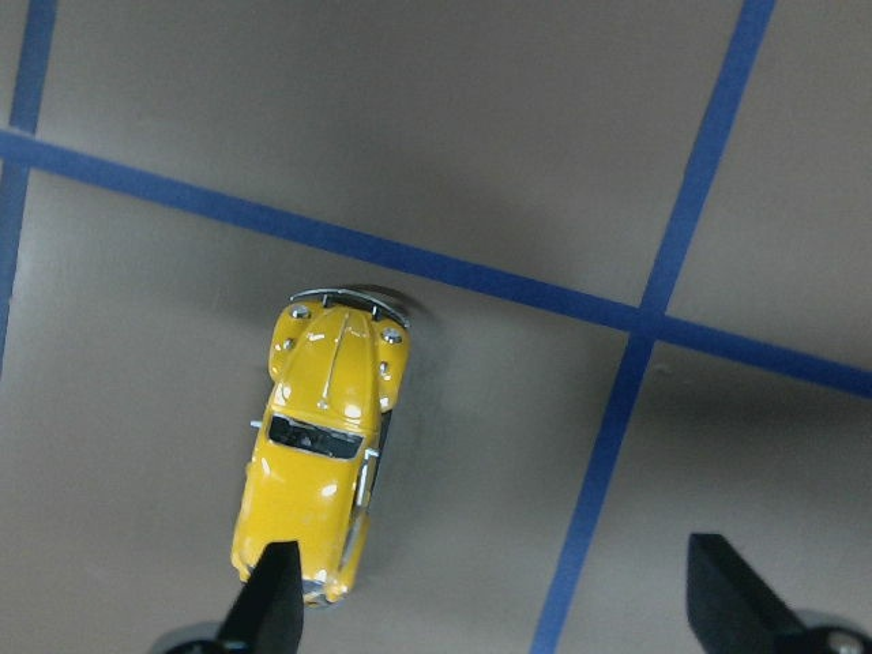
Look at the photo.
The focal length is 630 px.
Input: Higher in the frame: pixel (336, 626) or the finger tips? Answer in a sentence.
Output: In the frame, the finger tips appear higher than pixel (336, 626).
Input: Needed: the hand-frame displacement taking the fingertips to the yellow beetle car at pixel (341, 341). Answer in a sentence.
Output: Move the gripper 47 mm to the left, 47 mm up and 62 mm forward.
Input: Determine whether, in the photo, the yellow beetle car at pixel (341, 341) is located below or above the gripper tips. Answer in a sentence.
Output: In the photo, the yellow beetle car at pixel (341, 341) is above the gripper tips.
